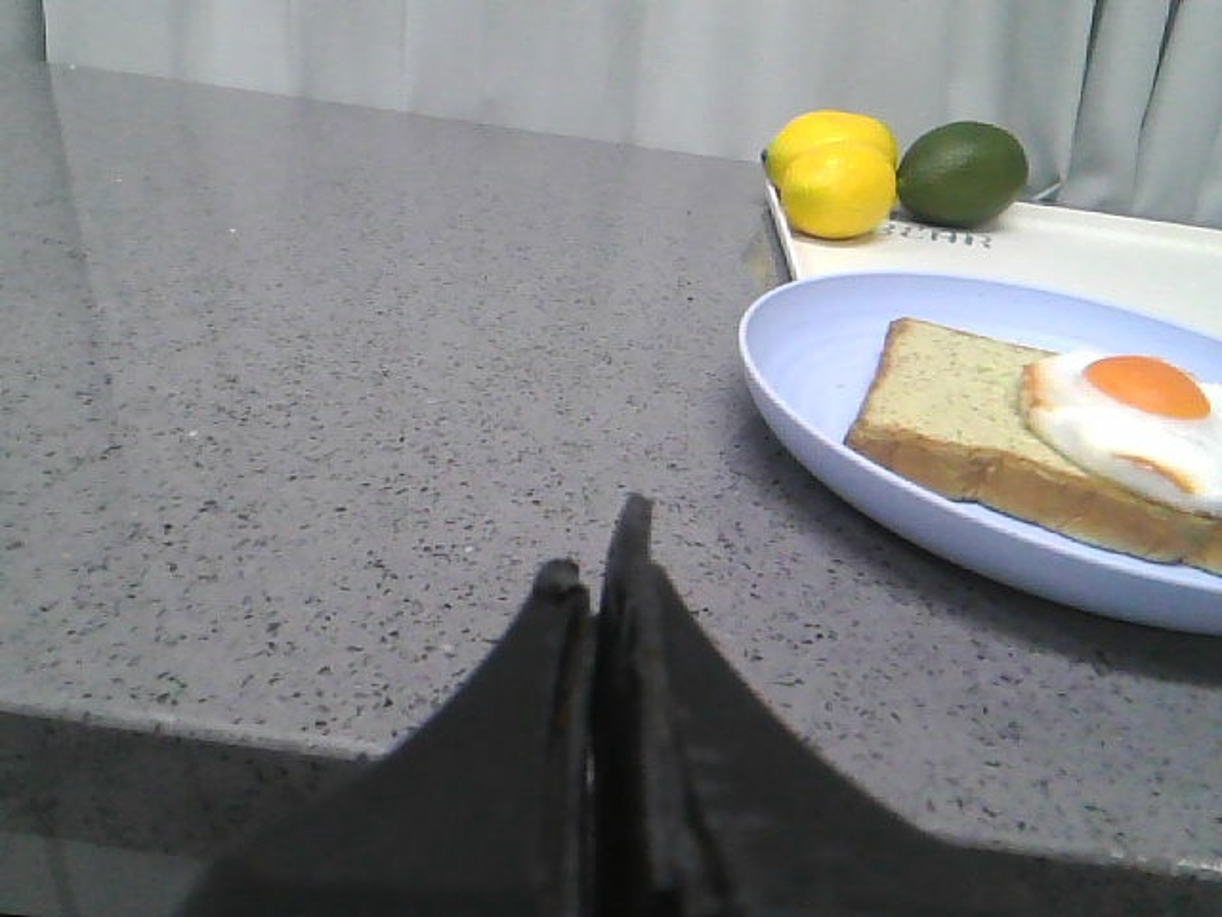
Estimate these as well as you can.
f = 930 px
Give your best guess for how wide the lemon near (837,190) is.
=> 2.6 inches.
